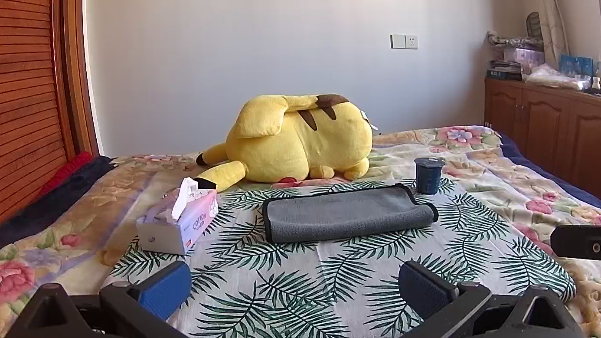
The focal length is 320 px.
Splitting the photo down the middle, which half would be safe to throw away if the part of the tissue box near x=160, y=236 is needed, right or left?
Right
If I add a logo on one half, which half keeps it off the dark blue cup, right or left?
Left
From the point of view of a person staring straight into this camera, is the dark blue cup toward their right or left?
Left
